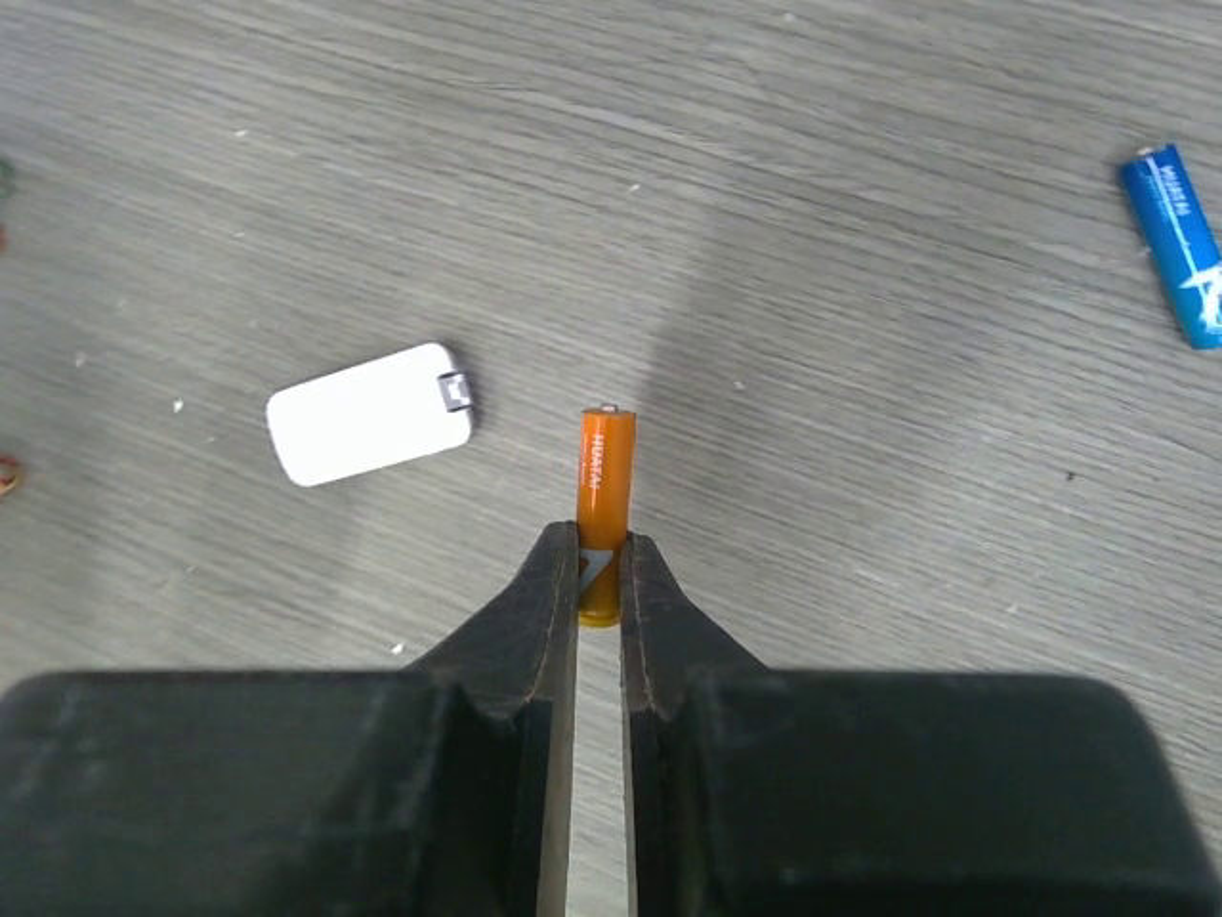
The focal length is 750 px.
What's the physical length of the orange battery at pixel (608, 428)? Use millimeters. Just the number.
42
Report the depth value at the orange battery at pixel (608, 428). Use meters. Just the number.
0.139
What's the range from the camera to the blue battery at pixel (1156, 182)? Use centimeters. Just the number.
14.9
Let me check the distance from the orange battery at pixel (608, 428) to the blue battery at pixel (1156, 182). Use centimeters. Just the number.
12.2
